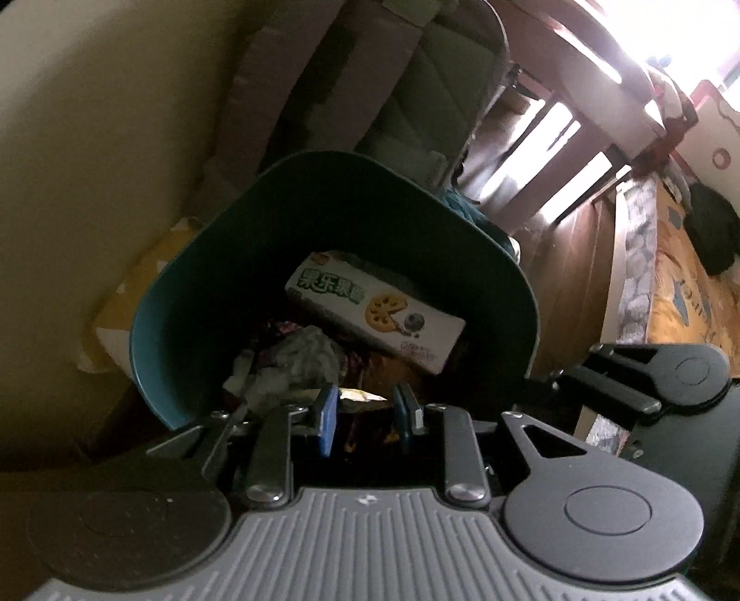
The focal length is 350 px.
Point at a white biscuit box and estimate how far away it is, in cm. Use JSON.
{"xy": [353, 299], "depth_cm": 30.3}
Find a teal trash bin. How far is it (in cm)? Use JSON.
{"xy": [317, 201], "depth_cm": 25.9}
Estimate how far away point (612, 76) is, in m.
0.324
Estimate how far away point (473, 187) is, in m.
1.143
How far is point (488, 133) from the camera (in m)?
1.271
